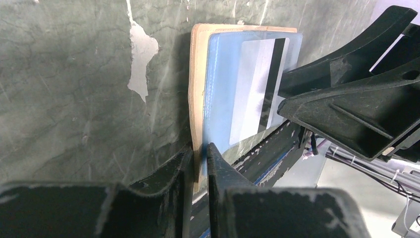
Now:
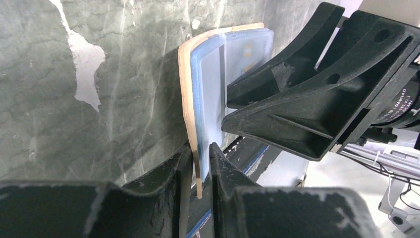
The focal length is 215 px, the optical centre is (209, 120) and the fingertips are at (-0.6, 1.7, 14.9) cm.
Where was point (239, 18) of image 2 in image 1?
[279, 22]
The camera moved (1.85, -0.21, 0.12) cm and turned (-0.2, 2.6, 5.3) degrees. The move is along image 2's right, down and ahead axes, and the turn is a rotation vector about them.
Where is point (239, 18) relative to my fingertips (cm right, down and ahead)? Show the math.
In image 1: (279, 22)
Lens distortion: small
With the camera's turn undone = (279, 22) rotated by (0.2, -2.6, -5.3) degrees = (259, 17)
Parallax in x = 259 - 239 = 20 px
Pixels from centre = 259 - 209 = 50 px
Depth = (focal length * move right - pixels from centre * move ahead) / parallax = (215 * 1.85 - 50 * 0.12) / 20 = (397.75 - 6) / 20 = 391.75 / 20 = 19.6 cm
Right of the camera = (x - centre x) * depth / focal length = (239 - 209) * 19.6 / 215 = 2.7 cm
Down from the camera = (y - centre y) * depth / focal length = (18 - 120) * 19.6 / 215 = -9.3 cm
Offset = (right, down, depth) - fingertips = (2.7, -9.3, 19.6) - (-0.6, 1.7, 14.9) = (3.3, -11.0, 4.7) cm
Would closing now pinch that exact spot? no
